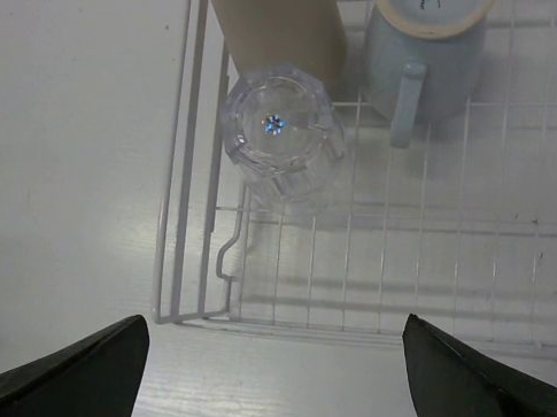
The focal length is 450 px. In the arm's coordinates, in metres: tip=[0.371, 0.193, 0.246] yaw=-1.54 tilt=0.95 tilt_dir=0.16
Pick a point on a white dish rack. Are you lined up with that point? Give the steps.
White dish rack: pixel (501, 230)
Where the gripper would land if it went straight down: (336, 313)
Error right in the picture ~ 0.132 m
Error up in the picture ~ 0.066 m
Picture right, in the arm's axes = (cos(yaw), sin(yaw)) = (cos(-1.54), sin(-1.54)) = (0.031, -1.000)
Picture up, in the arm's axes = (-sin(yaw), cos(yaw)) = (1.000, 0.031)
Move = error right * picture right + error up * picture up = 0.132 * (0.031, -1.000) + 0.066 * (1.000, 0.031) = (0.070, -0.130) m
Target = tip + move = (0.371, 0.193) + (0.070, -0.130) = (0.441, 0.063) m
Distance to move = sqrt(0.070**2 + (-0.130)**2) = 0.148 m
Lined up (within 0.02 m)? 0.148 >= 0.02, so no
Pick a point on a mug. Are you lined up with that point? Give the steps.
Mug: pixel (424, 45)
Where the gripper would land if it went straight down: (336, 313)
Error right in the picture ~ 0.062 m
Error up in the picture ~ 0.151 m
Picture right, in the arm's axes = (cos(yaw), sin(yaw)) = (cos(-1.54), sin(-1.54)) = (0.031, -1.000)
Picture up, in the arm's axes = (-sin(yaw), cos(yaw)) = (1.000, 0.031)
Move = error right * picture right + error up * picture up = 0.062 * (0.031, -1.000) + 0.151 * (1.000, 0.031) = (0.153, -0.057) m
Target = tip + move = (0.371, 0.193) + (0.153, -0.057) = (0.524, 0.136) m
Distance to move = sqrt(0.153**2 + (-0.057)**2) = 0.163 m
Lined up (within 0.02 m)? 0.163 >= 0.02, so no
